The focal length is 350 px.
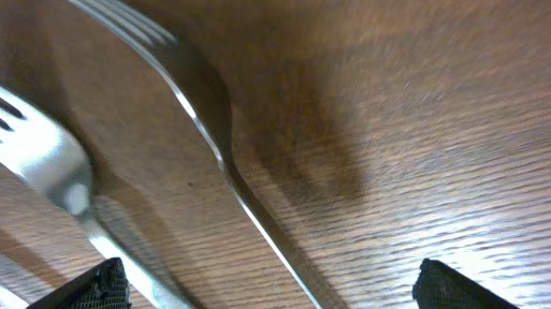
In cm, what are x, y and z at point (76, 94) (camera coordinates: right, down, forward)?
(-7.1, -2.1, 12.2)

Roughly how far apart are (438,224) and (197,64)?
101 millimetres

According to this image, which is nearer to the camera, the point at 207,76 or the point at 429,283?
the point at 429,283

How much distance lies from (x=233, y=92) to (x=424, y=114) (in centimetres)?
6.4

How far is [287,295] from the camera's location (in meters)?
0.13

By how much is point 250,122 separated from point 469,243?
0.09m

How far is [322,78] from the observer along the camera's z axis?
0.12 m

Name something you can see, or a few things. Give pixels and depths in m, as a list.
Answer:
- fork (199, 97): 0.119 m

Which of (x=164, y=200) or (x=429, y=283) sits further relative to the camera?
(x=164, y=200)

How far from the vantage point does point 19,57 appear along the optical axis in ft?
0.40

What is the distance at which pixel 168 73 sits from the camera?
0.389 ft

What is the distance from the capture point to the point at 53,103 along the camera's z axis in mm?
123

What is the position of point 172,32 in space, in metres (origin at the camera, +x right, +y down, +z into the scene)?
(-0.035, -0.041, 0.116)

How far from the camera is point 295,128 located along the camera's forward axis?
0.12 meters

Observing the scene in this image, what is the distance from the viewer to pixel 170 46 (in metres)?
0.12

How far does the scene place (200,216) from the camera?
0.419 feet

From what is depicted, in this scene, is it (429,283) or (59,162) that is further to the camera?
(59,162)
